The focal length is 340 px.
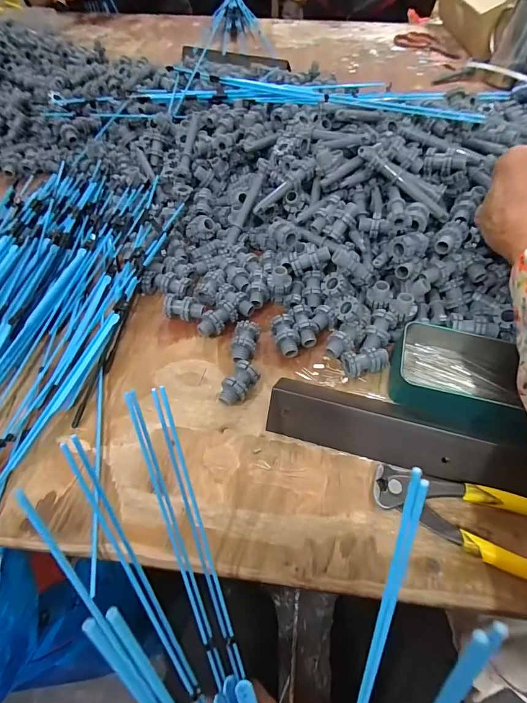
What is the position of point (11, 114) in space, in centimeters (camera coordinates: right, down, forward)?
(-37.0, -34.8, 50.5)

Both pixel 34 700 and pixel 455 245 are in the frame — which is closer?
pixel 455 245

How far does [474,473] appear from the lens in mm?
247

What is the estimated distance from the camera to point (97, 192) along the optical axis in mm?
426

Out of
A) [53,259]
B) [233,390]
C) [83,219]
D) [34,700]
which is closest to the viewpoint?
[233,390]

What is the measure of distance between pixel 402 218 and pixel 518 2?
621 millimetres

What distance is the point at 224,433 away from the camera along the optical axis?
0.922 ft

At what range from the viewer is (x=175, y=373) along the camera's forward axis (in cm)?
31.1

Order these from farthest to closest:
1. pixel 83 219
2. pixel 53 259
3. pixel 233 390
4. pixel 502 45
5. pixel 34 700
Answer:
1. pixel 34 700
2. pixel 502 45
3. pixel 83 219
4. pixel 53 259
5. pixel 233 390

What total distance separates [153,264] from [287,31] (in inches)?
35.26

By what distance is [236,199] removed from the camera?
1.289ft

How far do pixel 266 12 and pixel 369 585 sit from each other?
8.601 ft

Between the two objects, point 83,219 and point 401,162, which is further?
point 83,219

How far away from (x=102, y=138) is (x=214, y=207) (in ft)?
0.86

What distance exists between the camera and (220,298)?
339 millimetres

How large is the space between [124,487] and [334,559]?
0.516 ft

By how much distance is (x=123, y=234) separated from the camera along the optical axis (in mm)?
394

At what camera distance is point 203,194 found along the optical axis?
0.40 metres

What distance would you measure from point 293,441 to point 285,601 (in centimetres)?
77.4

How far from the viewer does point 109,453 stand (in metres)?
0.27

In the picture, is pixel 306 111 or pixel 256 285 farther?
pixel 306 111

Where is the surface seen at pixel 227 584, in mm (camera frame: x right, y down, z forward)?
(-38, 248, 367)

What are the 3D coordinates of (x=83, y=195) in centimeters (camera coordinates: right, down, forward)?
(-21.8, -18.8, 41.6)
